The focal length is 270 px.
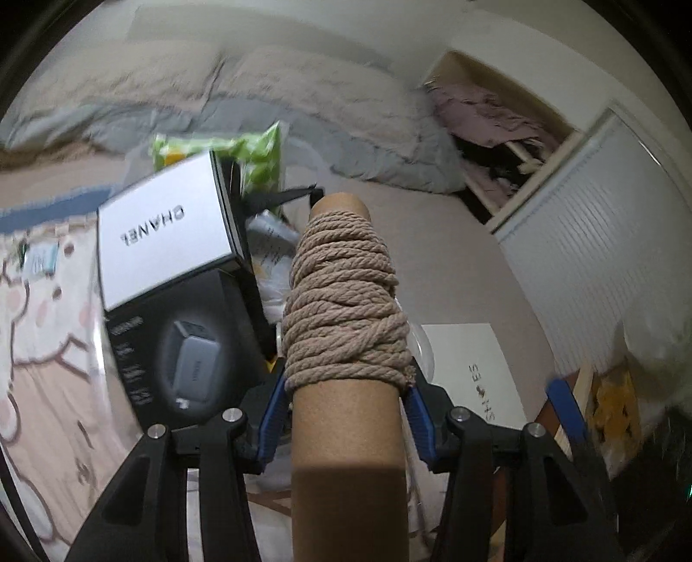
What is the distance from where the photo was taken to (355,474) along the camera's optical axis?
7.2 cm

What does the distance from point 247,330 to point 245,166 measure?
22.0cm

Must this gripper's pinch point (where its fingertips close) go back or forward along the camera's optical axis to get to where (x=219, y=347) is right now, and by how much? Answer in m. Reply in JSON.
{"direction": "forward", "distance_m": 0.021}

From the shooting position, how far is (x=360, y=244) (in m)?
0.12

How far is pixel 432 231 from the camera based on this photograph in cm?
75.5

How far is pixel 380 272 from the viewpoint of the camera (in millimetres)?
114

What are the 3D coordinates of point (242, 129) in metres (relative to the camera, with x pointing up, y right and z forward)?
(0.439, -0.265, 0.556)

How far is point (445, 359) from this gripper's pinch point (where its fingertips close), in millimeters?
387

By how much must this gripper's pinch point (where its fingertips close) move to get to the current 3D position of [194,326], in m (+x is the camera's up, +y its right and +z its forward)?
(0.016, -0.095, 0.019)

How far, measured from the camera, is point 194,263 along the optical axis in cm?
15.6

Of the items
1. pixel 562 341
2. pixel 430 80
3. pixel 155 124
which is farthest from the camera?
pixel 430 80

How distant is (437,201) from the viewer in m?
0.90

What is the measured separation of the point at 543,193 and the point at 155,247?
104.9 cm

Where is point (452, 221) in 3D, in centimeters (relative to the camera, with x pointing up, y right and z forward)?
(26.9, 38.4, 85.8)

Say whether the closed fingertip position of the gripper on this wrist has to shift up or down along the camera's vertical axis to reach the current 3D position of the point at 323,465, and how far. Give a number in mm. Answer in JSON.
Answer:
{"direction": "down", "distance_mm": 22}

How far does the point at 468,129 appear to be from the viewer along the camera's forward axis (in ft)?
2.76

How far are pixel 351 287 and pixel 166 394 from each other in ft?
0.47

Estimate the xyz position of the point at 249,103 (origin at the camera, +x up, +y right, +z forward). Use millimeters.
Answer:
(522, -256, 544)

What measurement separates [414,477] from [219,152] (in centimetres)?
52.1

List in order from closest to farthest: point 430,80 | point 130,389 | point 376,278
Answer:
point 376,278, point 130,389, point 430,80

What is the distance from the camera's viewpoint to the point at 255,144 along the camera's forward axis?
0.888 feet

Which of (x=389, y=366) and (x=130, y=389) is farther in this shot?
(x=130, y=389)

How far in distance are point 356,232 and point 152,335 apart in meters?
0.15

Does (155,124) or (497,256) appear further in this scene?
(497,256)

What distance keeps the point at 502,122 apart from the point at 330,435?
47.03 inches

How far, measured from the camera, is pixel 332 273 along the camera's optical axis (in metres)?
0.11
